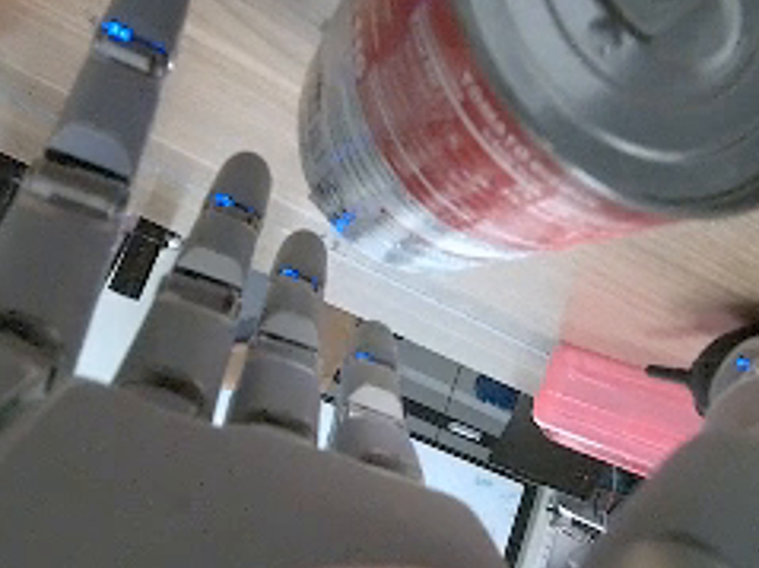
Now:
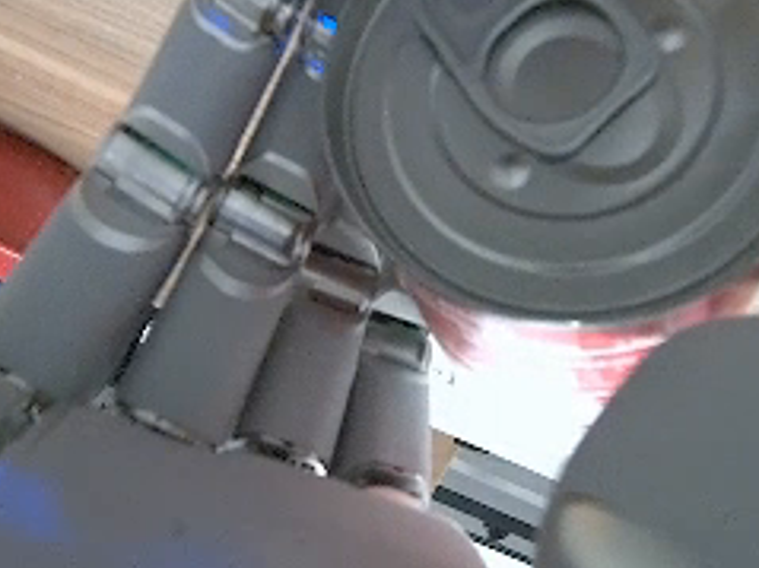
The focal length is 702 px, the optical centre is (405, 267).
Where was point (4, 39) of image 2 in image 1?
out of view
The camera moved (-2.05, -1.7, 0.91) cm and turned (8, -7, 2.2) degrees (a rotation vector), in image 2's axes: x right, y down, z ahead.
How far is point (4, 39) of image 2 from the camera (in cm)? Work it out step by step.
Match in image 1: out of view, so can't triangulate
Depth by eye ≈ 25.6 cm
